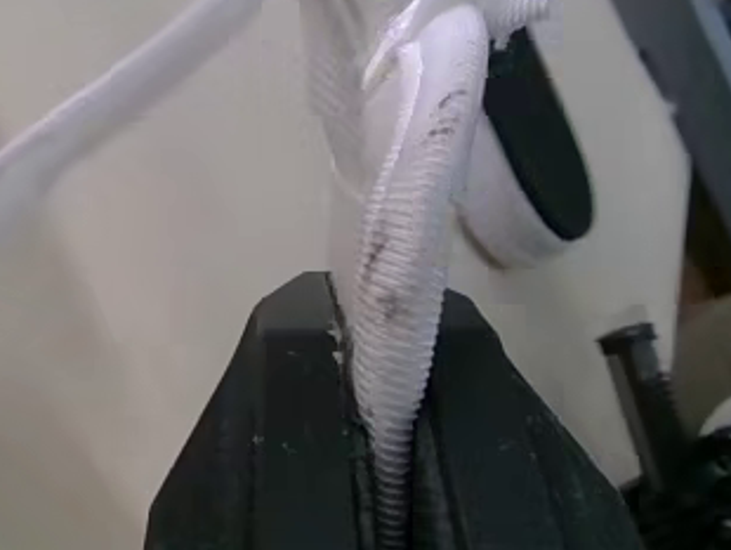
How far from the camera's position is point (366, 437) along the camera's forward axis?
6.9 centimetres

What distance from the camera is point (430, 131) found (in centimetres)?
7.1

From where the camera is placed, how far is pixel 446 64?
0.242 ft

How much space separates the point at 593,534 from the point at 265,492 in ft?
0.072

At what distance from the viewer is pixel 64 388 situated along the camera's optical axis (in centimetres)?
15.8

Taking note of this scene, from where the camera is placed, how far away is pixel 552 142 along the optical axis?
0.357 m

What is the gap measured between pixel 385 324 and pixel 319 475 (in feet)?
0.040

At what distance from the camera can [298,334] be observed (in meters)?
0.073

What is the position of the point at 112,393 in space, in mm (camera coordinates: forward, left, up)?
(168, 47, -22)

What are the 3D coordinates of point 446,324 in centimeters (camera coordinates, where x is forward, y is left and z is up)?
(7.5, -0.6, -0.4)

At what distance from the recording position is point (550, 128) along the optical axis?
14.18 inches

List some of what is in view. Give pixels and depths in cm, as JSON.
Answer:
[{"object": "strap", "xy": [425, 135], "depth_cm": 7.1}]

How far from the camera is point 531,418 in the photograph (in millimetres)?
70
